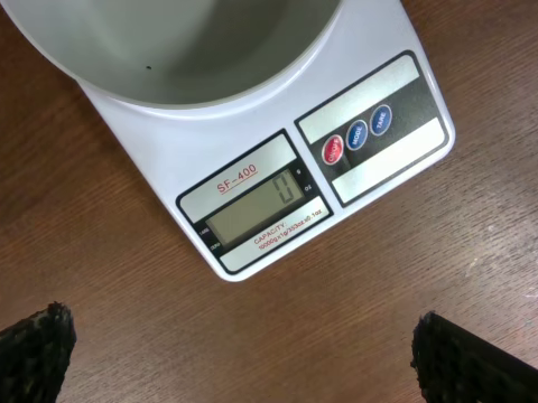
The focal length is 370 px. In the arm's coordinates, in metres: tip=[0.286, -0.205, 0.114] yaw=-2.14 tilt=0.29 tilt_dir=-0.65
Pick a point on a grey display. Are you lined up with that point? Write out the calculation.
Grey display: pixel (278, 194)
Going straight down, the gripper lands at: (243, 231)
Error right in the image: about 0.018 m
Error up in the image: about 0.021 m
Image right, in the arm's axes = (cos(yaw), sin(yaw)) = (cos(-2.14), sin(-2.14)) = (-0.539, -0.842)
Image up, in the arm's axes = (-sin(yaw), cos(yaw)) = (0.842, -0.539)
Move = error right * image right + error up * image up = 0.018 * (-0.539, -0.842) + 0.021 * (0.842, -0.539) = (0.008, -0.026) m
Target = tip + move = (0.286, -0.205) + (0.008, -0.026) = (0.294, -0.231) m
Distance to move = sqrt(0.008^2 + (-0.026)^2) = 0.027 m
Lined up (within 0.02 m)? 0.027 >= 0.02, so no
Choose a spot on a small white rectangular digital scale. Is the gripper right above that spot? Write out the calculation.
Small white rectangular digital scale: pixel (261, 169)
Going straight down, the gripper lands at: (243, 231)
Error right in the image: about 0.009 m
Error up in the image: about 0.034 m
Image right, in the arm's axes = (cos(yaw), sin(yaw)) = (cos(-2.14), sin(-2.14)) = (-0.539, -0.842)
Image up, in the arm's axes = (-sin(yaw), cos(yaw)) = (0.842, -0.539)
Move = error right * image right + error up * image up = 0.009 * (-0.539, -0.842) + 0.034 * (0.842, -0.539) = (0.024, -0.026) m
Target = tip + move = (0.286, -0.205) + (0.024, -0.026) = (0.310, -0.231) m
Distance to move = sqrt(0.024^2 + (-0.026)^2) = 0.035 m
Lined up (within 0.02 m)? 0.035 >= 0.02, so no
